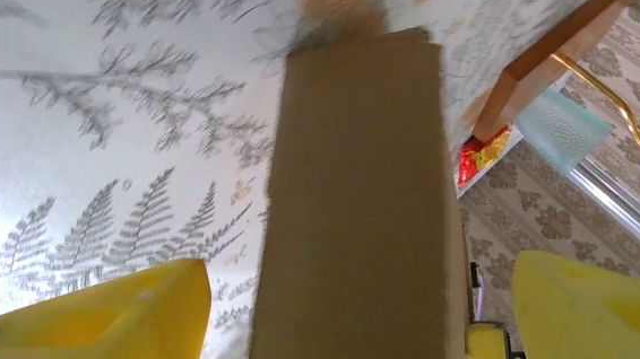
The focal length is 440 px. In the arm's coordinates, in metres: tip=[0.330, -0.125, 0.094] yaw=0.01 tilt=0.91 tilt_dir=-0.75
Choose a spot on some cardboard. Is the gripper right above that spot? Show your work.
Cardboard: pixel (360, 217)
Where the gripper would land: (171, 71)
Offset right in the picture ≈ 0.013 m
Offset up in the picture ≈ -0.020 m
Picture right, in the arm's axes = (cos(yaw), sin(yaw)) = (cos(0.01), sin(0.01)) = (1.000, 0.010)
Picture up, in the arm's axes = (-sin(yaw), cos(yaw)) = (-0.010, 1.000)
Move = offset right × picture right + offset up × picture up = 0.013 × (1.000, 0.010) + (-0.020) × (-0.010, 1.000) = (0.013, -0.020) m
Goal = tip + move = (0.330, -0.125) + (0.013, -0.020) = (0.343, -0.145) m
Length of the move = √(0.013² + (-0.020)²) = 0.024 m
Lined up (within 0.02 m)? 0.024 ≥ 0.02, so no
